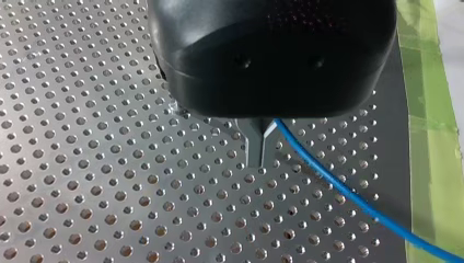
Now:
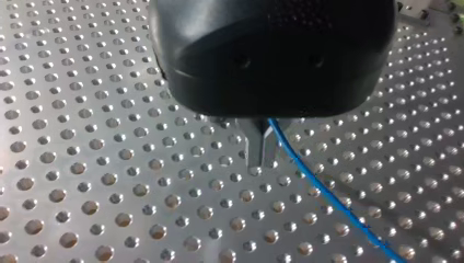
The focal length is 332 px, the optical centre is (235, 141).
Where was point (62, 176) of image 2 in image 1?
[74, 171]
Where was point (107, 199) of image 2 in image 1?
[108, 183]
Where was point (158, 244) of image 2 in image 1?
[146, 209]
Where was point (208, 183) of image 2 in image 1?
[177, 162]
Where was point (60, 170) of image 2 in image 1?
[72, 166]
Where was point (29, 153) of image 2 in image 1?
[47, 157]
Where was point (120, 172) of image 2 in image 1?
[114, 162]
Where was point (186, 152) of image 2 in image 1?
[159, 142]
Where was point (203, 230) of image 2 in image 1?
[176, 196]
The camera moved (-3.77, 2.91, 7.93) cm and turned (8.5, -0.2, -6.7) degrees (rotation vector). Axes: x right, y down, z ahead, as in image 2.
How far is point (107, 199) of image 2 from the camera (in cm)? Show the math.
Same point in image 1: (108, 183)
Lens distortion: small
Corrected for the turn = (108, 183) rotated by (-8.5, 0.2, 6.7) degrees = (99, 218)
Parallax in y = 218 - 199 = 19 px
Pixels from centre = 218 - 141 = 77 px
Depth = (focal length * move down - pixels from centre * move ahead) / parallax = (332 * 2.91 - 77 * 7.93) / 19 = (966.12 - 610.61) / 19 = 355.51 / 19 = 18.7 cm
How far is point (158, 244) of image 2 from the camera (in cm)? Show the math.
Same point in image 1: (146, 209)
Lens distortion: small
Corrected for the turn = (146, 209) rotated by (-8.5, 0.2, 6.7) degrees = (133, 251)
Parallax in x = 133 - 158 = -25 px
Pixels from centre = 133 - 235 = -102 px
Depth = (focal length * move right - pixels from centre * move ahead) / parallax = (332 * (-3.77) - (-102) * 7.93) / (-25) = (-1251.64 - (-808.86)) / (-25) = -442.78 / (-25) = 17.7 cm
